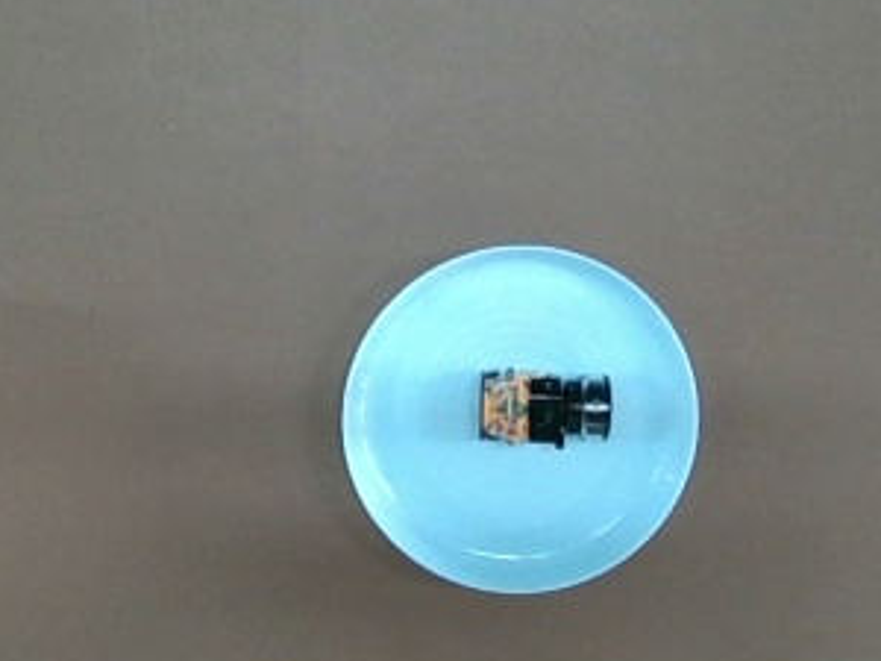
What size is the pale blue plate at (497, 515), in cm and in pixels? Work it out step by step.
Physical size ≈ 18.4 cm
Edge pixels: (345, 420), (700, 420)
Size in the image = 700 − 345 = 355 px
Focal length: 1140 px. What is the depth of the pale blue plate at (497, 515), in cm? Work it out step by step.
Distance = focal length × physical size / size in the image = 1140 × 18.4 / 355 = 59.1 cm
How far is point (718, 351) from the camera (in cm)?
60.1
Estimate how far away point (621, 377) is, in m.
0.60
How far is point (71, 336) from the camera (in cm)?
60.5
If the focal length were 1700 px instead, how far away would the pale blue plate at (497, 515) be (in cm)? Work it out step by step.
Distance = focal length × physical size / size in the image = 1700 × 18.4 / 355 = 88.1 cm
